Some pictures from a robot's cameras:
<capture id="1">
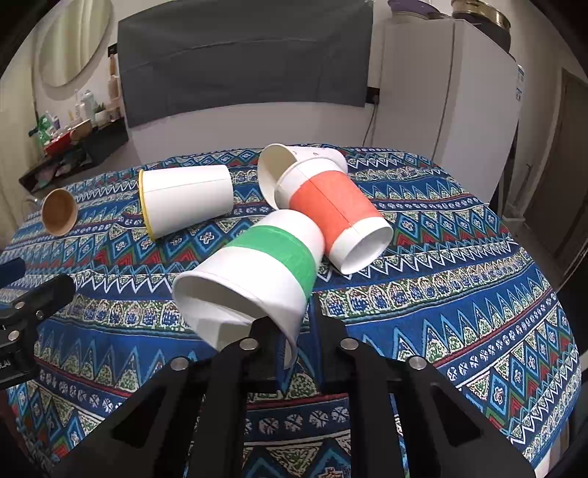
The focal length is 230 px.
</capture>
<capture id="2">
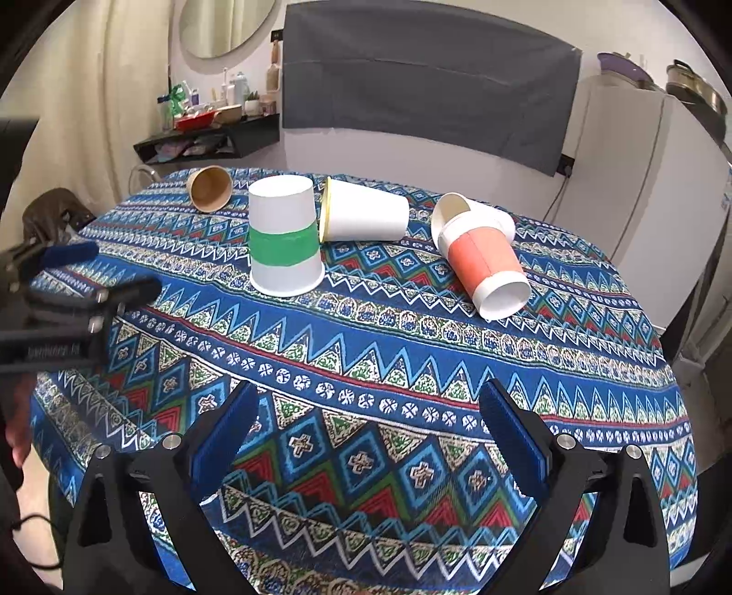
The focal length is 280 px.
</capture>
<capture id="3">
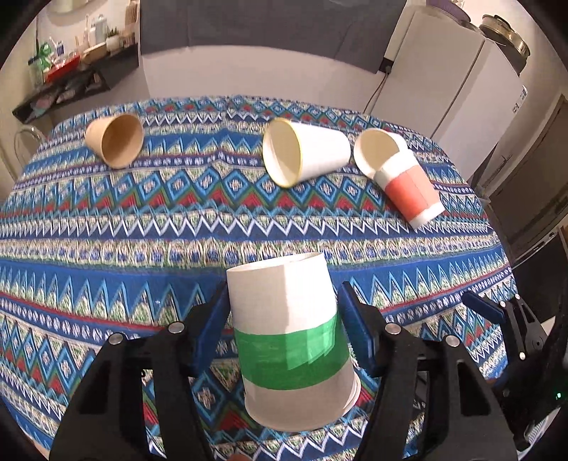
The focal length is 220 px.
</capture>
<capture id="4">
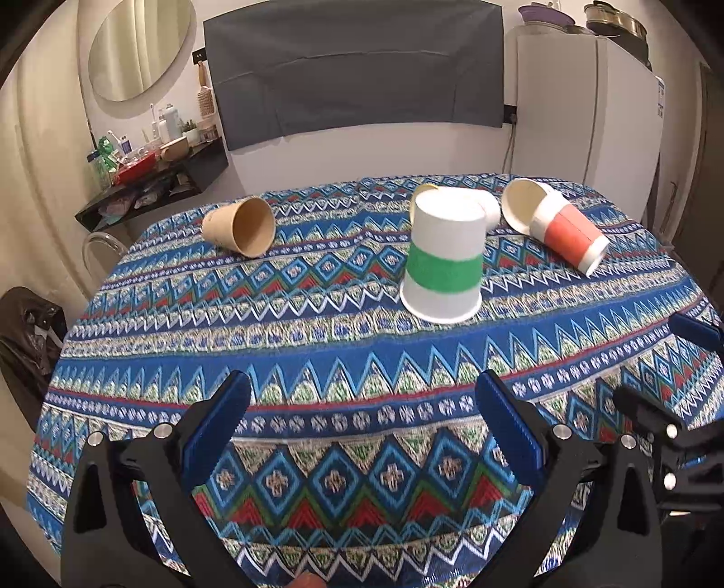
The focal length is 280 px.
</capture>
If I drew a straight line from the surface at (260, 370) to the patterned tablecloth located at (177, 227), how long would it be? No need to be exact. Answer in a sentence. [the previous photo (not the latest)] The 3D distance between the surface at (260, 370) and the patterned tablecloth located at (177, 227) comes to 16cm.
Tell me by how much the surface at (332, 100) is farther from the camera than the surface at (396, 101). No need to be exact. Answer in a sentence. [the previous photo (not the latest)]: The range offset of the surface at (332, 100) beyond the surface at (396, 101) is 15cm.
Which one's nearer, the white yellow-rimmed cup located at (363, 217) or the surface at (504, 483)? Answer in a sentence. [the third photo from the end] Weighing the white yellow-rimmed cup located at (363, 217) against the surface at (504, 483) for camera distance, the nearer is the surface at (504, 483).
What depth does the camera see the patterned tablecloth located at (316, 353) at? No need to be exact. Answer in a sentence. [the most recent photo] From where the picture was taken, the patterned tablecloth located at (316, 353) is about 21cm away.
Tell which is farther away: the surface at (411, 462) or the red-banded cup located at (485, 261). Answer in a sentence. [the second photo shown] Looking at the surface at (411, 462) and the red-banded cup located at (485, 261), the one further back is the red-banded cup located at (485, 261).
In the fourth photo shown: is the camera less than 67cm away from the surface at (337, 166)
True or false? False.
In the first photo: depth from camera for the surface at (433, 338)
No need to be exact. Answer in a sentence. The distance from the camera to the surface at (433, 338) is 14cm.
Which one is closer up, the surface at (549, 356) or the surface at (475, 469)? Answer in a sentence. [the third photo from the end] Out of the surface at (549, 356) and the surface at (475, 469), closest to the camera is the surface at (475, 469).
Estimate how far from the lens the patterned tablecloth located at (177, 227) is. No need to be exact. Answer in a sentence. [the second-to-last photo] The patterned tablecloth located at (177, 227) has a depth from the camera of 20cm.
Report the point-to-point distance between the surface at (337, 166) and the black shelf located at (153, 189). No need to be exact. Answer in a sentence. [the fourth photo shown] In the real scene, the surface at (337, 166) and the black shelf located at (153, 189) are separated by 73cm, point to point.
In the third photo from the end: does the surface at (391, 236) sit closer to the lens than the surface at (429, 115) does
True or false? True.
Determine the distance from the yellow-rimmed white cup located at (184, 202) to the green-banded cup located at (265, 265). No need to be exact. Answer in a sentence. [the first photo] In the real scene, the yellow-rimmed white cup located at (184, 202) and the green-banded cup located at (265, 265) are separated by 13cm, point to point.
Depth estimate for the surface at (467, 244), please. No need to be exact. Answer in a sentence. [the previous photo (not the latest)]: From where the picture was taken, the surface at (467, 244) is about 28cm away.
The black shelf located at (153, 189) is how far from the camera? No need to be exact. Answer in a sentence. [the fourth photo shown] The picture puts the black shelf located at (153, 189) at a depth of 75cm.
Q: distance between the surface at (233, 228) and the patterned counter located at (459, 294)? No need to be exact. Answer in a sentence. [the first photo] The surface at (233, 228) and the patterned counter located at (459, 294) sit about 23cm from each other.
